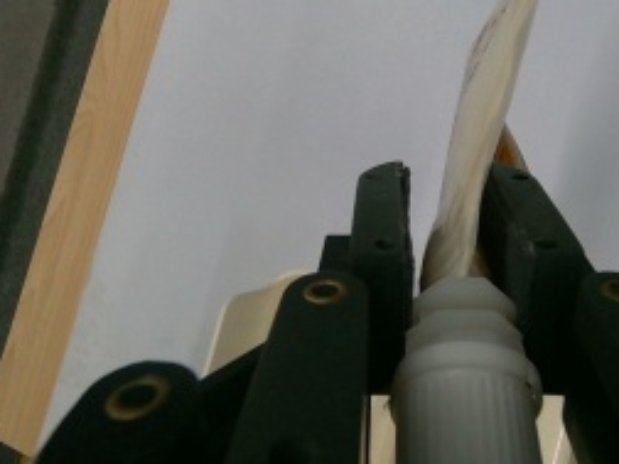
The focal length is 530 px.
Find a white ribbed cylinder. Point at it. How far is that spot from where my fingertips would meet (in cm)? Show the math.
Where the fingertips would meet: pixel (436, 207), depth ≈ 11.2 cm
White ribbed cylinder: pixel (465, 389), depth ≈ 6.7 cm
Forward = object depth - fingertip depth = 6.7 - 11.2 = -4.5 cm
Right of the fingertips ≈ -0.1 cm
Down from the fingertips ≈ 2.0 cm
Distance = √(forward² + right² + down²) = √((-4.5)² + (-0.1)² + 2.0²) = 4.9 cm
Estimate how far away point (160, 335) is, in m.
0.402
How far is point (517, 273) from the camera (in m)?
0.084
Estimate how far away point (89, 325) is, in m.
0.423
